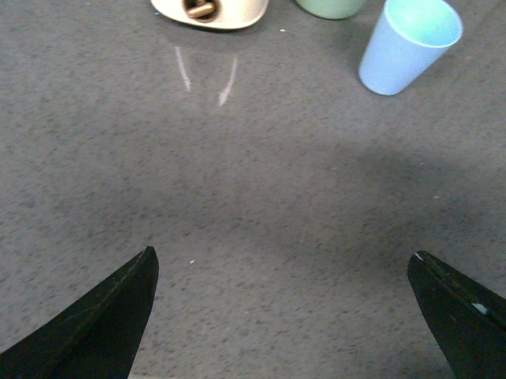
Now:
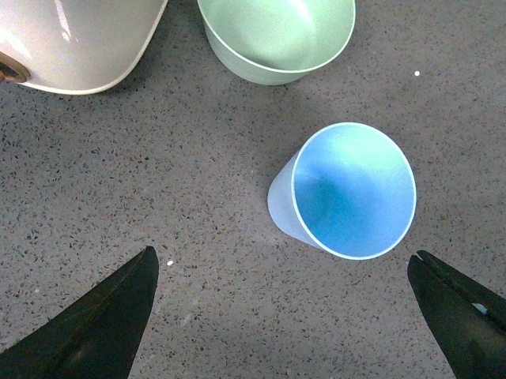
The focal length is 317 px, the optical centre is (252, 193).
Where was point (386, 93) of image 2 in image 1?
hidden
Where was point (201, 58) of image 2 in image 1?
[293, 11]
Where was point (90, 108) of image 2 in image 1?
[239, 42]
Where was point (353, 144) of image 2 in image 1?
[410, 12]
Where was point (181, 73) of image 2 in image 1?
[285, 20]
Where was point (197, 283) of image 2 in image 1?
[331, 126]
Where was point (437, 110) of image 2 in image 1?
hidden
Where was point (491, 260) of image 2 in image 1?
out of view
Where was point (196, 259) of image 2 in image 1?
[326, 113]
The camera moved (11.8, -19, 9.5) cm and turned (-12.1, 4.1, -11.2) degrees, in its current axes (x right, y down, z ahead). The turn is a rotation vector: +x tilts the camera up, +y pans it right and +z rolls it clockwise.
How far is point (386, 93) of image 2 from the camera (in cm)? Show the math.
Match in image 1: hidden, so can't triangulate
Estimated depth ≈ 29.3 cm
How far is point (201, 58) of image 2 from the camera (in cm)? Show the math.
Match in image 1: (293, 11)
Lens distortion: small
Without the rotation = (293, 11) rotated by (12.1, -4.1, 11.2) degrees = (322, -77)
Disparity in y = -77 - 58 = -135 px
Pixels from centre = -77 - 193 = -270 px
Depth = (focal length × move down - pixels from centre × move ahead) / disparity = (317 × (-19) - (-270) × 9.5) / (-135) = (-6023 - (-2565)) / (-135) = -3458 / (-135) = 25.6 cm
